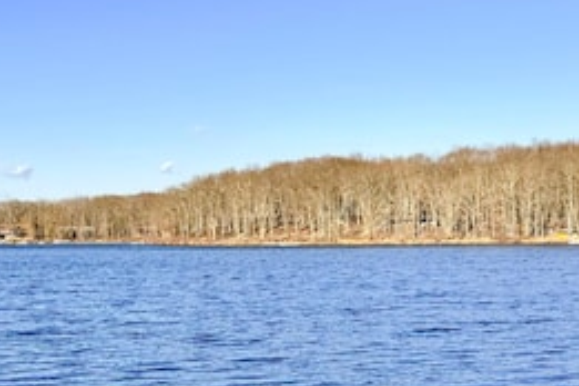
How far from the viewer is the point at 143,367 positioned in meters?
30.0

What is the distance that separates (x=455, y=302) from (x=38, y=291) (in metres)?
30.8

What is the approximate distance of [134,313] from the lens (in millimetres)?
49390

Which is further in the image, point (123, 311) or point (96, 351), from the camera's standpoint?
point (123, 311)

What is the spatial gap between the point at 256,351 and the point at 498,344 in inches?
333

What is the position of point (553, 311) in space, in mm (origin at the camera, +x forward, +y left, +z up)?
(47778, -12272, -5572)

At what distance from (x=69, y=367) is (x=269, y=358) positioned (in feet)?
20.6

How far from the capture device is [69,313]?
50.1 m

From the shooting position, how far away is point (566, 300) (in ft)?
178

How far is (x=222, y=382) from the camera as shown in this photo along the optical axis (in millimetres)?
27026

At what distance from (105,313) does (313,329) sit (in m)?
13.1

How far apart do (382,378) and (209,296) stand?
1400 inches

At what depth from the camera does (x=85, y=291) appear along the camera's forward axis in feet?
227

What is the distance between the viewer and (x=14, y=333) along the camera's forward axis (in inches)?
1588

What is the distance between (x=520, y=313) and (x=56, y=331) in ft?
68.5

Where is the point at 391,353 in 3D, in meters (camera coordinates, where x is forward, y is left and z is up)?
(33.16, -3.32, -5.27)

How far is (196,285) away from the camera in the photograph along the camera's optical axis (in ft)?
247

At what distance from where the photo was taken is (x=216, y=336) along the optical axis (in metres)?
38.7

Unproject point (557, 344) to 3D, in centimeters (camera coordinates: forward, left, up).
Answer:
(3519, -921, -525)
